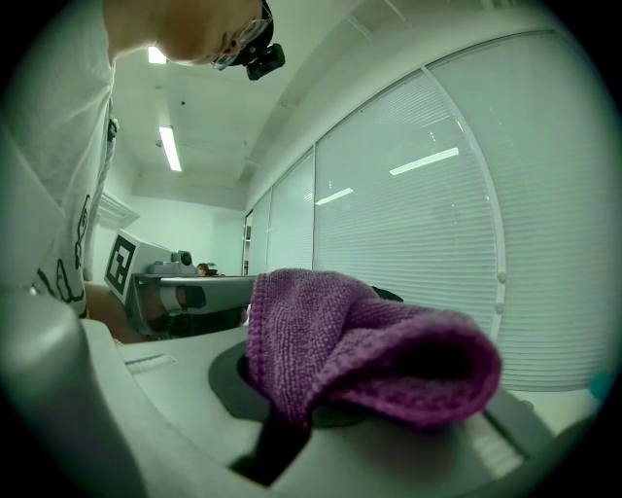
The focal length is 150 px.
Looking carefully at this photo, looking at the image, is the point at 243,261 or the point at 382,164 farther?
the point at 243,261

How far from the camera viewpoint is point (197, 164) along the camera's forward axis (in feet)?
9.62

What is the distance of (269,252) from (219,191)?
9.531ft

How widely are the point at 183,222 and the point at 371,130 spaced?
4.19 meters

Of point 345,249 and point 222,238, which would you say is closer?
point 345,249

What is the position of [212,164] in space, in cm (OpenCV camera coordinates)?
(-235.8, -196.7, 303.8)

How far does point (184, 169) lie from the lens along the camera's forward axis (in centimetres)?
297.1

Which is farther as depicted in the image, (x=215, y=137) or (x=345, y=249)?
(x=215, y=137)

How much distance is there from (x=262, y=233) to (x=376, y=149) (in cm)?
205.6

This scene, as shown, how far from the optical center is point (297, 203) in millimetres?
1521

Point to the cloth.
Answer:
(360,350)

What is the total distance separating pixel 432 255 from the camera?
524mm

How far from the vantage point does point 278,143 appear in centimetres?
225.2

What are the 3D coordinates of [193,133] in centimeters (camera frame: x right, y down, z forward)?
(-215.7, -209.9, 198.5)

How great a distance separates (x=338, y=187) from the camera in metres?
1.04

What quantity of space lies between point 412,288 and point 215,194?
14.699ft

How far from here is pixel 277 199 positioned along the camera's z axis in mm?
2010

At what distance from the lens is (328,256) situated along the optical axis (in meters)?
1.07
